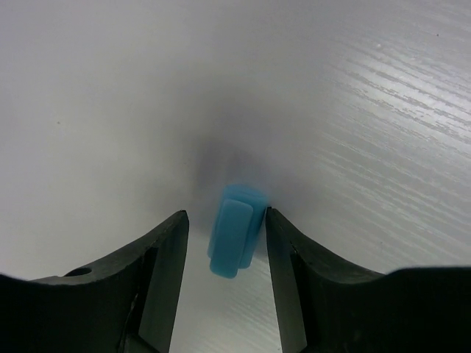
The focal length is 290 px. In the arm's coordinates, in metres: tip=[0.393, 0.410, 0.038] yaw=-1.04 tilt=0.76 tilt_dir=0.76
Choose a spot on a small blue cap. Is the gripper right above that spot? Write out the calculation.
Small blue cap: at (243, 207)
Where the gripper would land: (226, 216)
Offset right in the image ≈ 0.010 m
Offset up in the image ≈ 0.007 m
Image right, in the arm's axes = (cos(yaw), sin(yaw)) = (cos(-1.04), sin(-1.04)) = (0.506, -0.862)
Image up, in the arm's axes = (-sin(yaw), cos(yaw)) = (0.862, 0.506)
Move = offset right × image right + offset up × image up = 0.010 × (0.506, -0.862) + 0.007 × (0.862, 0.506) = (0.011, -0.005) m
New position = tip + move = (0.393, 0.410) + (0.011, -0.005) = (0.404, 0.405) m
Length of the move = √(0.011² + (-0.005)²) = 0.012 m
Lined up (within 0.02 m)? 0.012 < 0.02, so yes
